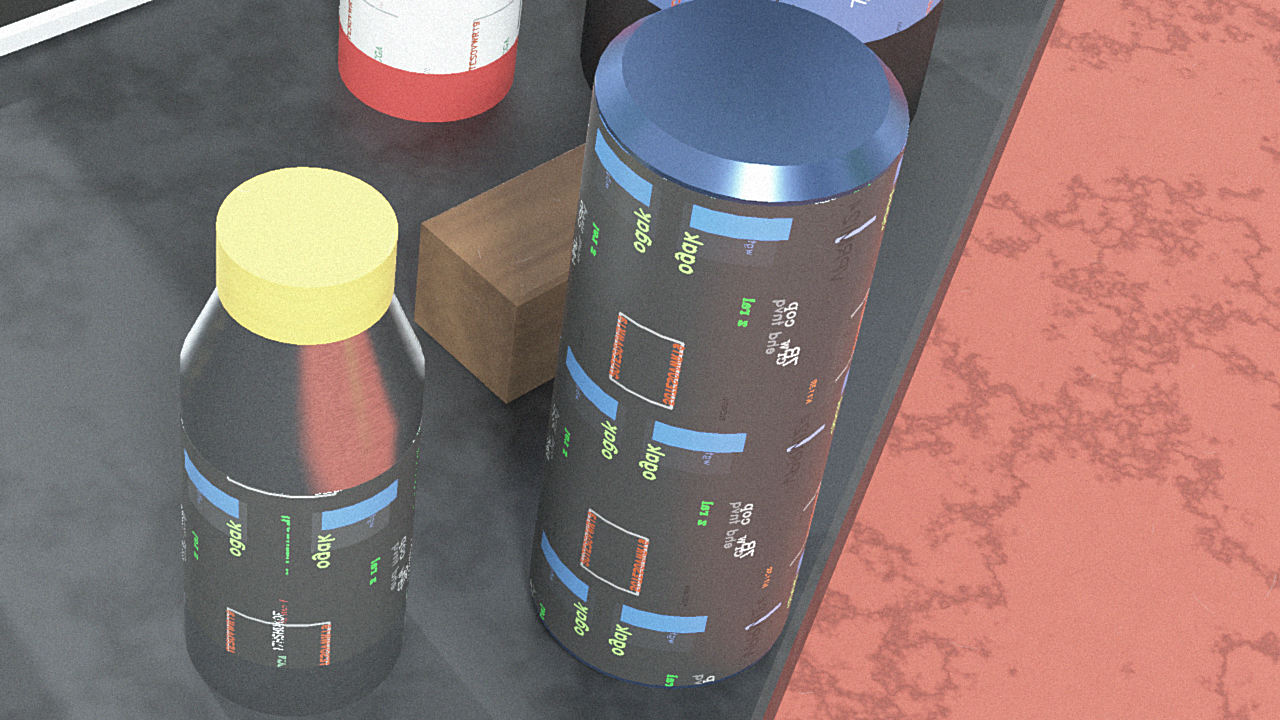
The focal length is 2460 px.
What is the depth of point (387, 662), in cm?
47.4
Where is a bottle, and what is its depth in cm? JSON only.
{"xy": [299, 448], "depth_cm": 41.7}
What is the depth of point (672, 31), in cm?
41.3
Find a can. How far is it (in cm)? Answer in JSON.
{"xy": [708, 331], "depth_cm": 41.1}
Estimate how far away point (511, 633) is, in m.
0.489
